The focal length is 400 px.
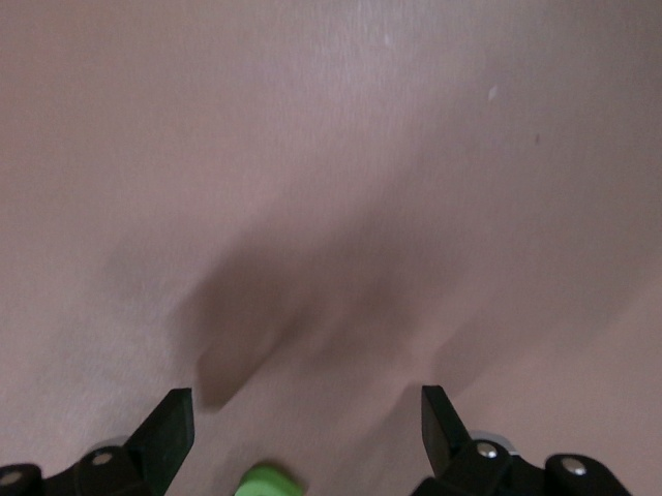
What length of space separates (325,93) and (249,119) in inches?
1.09

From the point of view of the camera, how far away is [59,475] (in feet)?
0.344

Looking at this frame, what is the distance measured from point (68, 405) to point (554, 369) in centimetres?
19.1

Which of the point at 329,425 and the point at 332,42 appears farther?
the point at 329,425

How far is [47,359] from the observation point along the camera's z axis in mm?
152

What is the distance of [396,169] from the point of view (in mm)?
142

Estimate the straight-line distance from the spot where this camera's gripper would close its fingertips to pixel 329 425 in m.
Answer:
0.015

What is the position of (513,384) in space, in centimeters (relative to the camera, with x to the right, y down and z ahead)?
(7.1, 5.3, 15.7)

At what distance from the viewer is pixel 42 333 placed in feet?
0.493

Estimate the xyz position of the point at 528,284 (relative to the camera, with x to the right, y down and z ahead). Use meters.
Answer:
(0.073, 0.013, 0.150)

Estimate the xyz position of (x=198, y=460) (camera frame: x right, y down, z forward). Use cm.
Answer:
(-5.5, 8.5, 16.0)

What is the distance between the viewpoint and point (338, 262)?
0.148 m

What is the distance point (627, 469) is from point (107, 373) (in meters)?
0.213

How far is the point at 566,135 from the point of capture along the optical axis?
0.141 m

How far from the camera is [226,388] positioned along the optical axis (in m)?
0.155

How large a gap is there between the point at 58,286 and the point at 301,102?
4.41 inches

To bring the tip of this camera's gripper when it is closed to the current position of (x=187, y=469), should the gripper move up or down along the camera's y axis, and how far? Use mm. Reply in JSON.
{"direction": "down", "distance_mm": 30}

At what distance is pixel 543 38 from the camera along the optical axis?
0.136 metres

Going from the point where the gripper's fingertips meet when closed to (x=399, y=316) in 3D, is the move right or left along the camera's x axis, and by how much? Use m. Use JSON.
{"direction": "right", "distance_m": 0.036}

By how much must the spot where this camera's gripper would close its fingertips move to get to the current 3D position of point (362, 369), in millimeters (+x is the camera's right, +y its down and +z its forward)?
(22, -13, -9)

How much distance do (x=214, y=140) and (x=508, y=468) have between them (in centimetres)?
13.2

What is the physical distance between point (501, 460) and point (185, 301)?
0.375 feet

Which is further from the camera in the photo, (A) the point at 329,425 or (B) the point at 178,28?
(A) the point at 329,425

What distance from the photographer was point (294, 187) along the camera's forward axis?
143 mm
